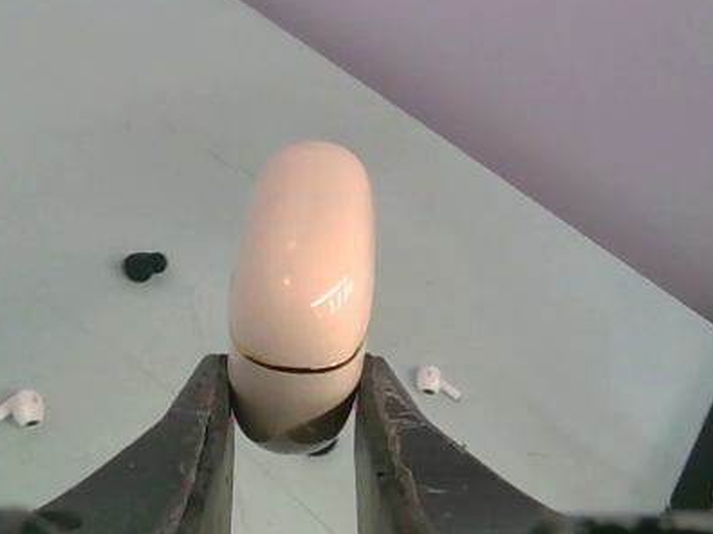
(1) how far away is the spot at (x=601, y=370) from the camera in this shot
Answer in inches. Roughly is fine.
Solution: Maybe 22 in.
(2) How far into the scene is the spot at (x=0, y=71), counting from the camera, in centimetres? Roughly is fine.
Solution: Roughly 56 cm from the viewpoint.
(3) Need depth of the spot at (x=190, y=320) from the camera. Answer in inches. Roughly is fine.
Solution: 18 in or so.
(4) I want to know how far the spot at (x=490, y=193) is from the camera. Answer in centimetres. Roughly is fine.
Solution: 70 cm, roughly.
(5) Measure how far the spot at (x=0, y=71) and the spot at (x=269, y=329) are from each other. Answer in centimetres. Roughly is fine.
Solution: Looks like 54 cm.
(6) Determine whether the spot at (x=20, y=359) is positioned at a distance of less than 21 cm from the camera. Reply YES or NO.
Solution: NO
